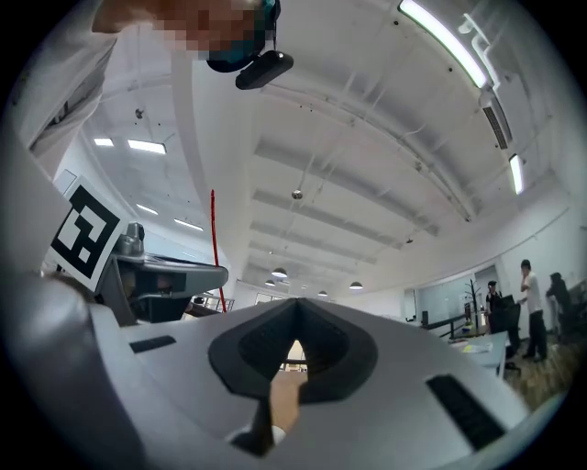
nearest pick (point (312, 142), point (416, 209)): Point (312, 142).
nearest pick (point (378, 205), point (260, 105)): Point (260, 105).
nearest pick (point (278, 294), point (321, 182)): Point (321, 182).
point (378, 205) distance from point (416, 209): 127 centimetres.
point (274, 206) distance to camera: 376 centimetres.
